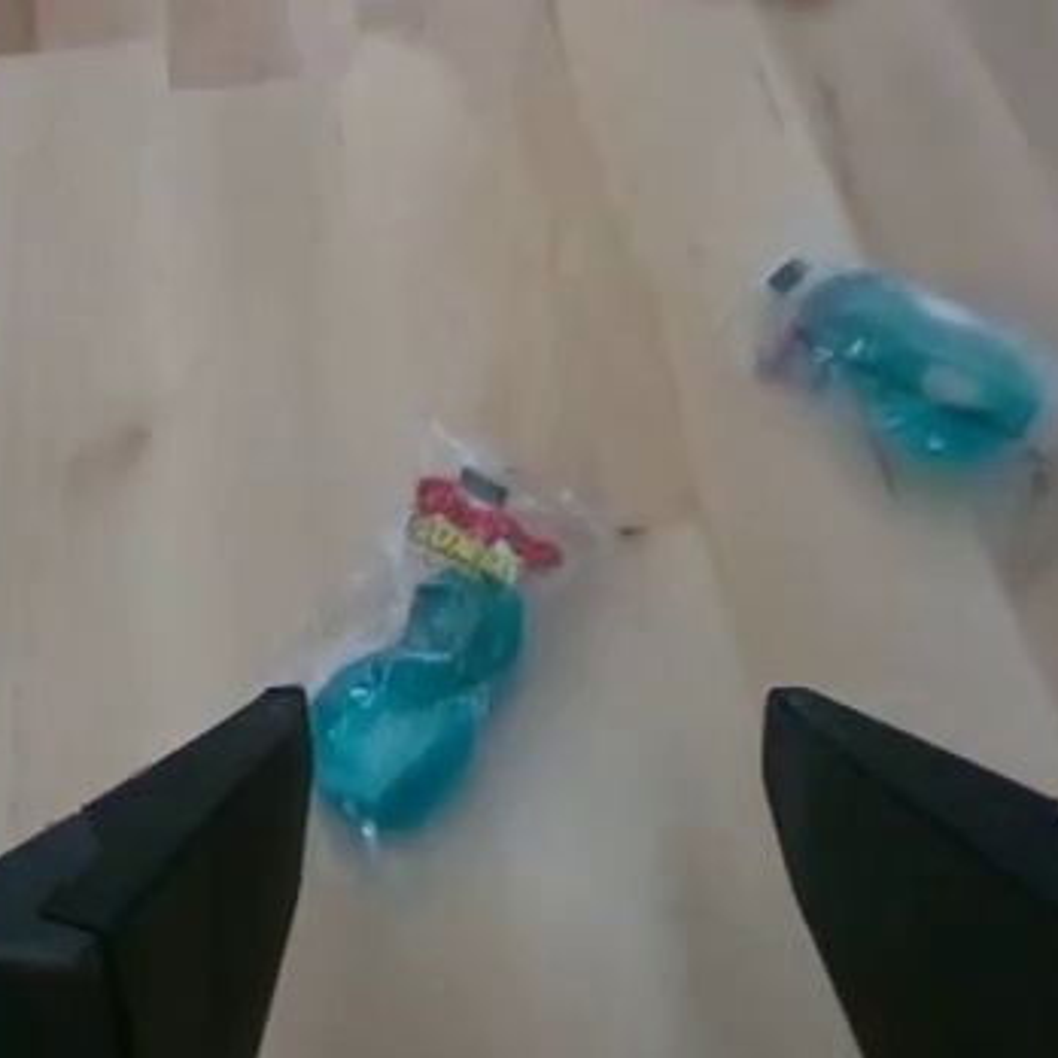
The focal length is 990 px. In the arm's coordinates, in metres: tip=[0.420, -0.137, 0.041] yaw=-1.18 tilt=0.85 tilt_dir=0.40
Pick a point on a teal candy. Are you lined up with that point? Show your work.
Teal candy: pixel (399, 712)
Where the gripper would land, going straight down: (524, 821)
Gap right in the picture ≈ -0.018 m
Gap up in the picture ≈ 0.014 m
Picture right, in the arm's axes = (cos(yaw), sin(yaw)) = (cos(-1.18), sin(-1.18)) = (0.381, -0.925)
Picture up, in the arm's axes = (-sin(yaw), cos(yaw)) = (0.925, 0.381)
Move = gap right · picture right + gap up · picture up = -0.018 · (0.381, -0.925) + 0.014 · (0.925, 0.381) = (0.006, 0.022) m
New position = tip + move = (0.420, -0.137) + (0.006, 0.022) = (0.426, -0.115) m
Length of the move = √(0.006² + 0.022²) = 0.023 m
Lined up (within 0.02 m)? 0.023 ≥ 0.02, so no
